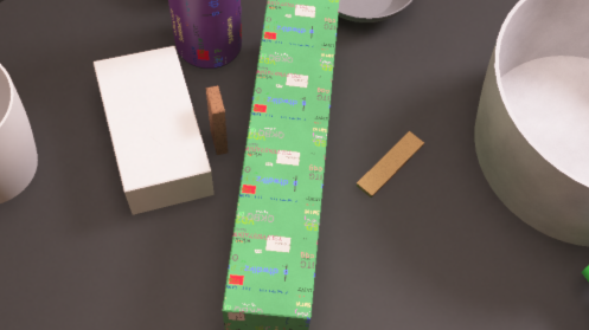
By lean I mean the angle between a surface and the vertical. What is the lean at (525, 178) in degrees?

about 5 deg

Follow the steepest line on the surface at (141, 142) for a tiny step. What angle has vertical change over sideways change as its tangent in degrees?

about 0 deg

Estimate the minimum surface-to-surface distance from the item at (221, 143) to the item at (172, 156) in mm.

about 10 mm

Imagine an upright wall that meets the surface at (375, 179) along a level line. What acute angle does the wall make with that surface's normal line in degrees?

about 1 deg

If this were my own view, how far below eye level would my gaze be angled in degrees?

about 61 deg

